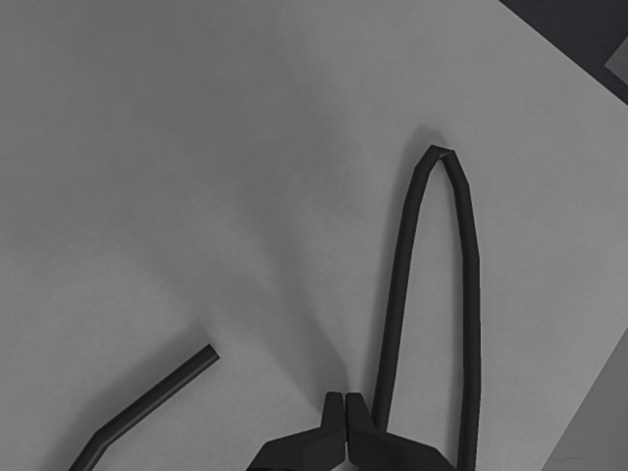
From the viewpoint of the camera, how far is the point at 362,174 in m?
0.18

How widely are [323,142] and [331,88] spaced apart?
22 millimetres

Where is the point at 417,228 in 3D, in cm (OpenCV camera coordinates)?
(3.7, -0.3, 17.8)

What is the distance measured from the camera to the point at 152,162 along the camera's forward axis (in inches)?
6.66

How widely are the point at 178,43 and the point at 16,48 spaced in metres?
0.05

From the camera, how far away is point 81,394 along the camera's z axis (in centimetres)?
15.0

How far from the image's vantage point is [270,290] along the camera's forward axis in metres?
0.17

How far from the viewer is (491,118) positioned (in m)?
0.19

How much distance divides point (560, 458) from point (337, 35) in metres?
0.17

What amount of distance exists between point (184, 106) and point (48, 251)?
0.217 ft

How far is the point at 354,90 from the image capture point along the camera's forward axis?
187 millimetres

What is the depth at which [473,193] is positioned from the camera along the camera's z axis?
185 millimetres

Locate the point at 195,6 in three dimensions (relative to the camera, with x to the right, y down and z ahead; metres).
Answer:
(-0.044, -0.085, 0.185)

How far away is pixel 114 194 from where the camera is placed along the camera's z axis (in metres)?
0.17

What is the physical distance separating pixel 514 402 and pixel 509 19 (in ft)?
0.49

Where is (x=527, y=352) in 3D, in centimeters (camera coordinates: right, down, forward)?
(7.4, 4.1, 17.4)

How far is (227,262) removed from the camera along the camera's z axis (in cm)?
16.5
